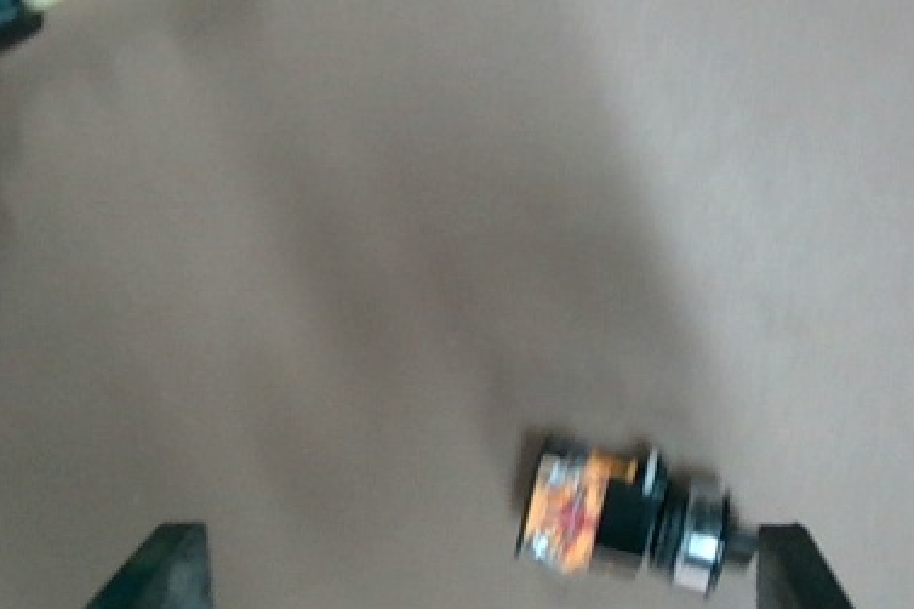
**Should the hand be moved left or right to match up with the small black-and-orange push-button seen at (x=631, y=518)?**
right

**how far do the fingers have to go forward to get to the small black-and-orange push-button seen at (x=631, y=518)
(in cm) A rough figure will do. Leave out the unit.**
13

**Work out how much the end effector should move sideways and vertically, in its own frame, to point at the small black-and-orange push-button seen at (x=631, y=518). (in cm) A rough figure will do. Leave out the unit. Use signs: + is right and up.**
4, -5

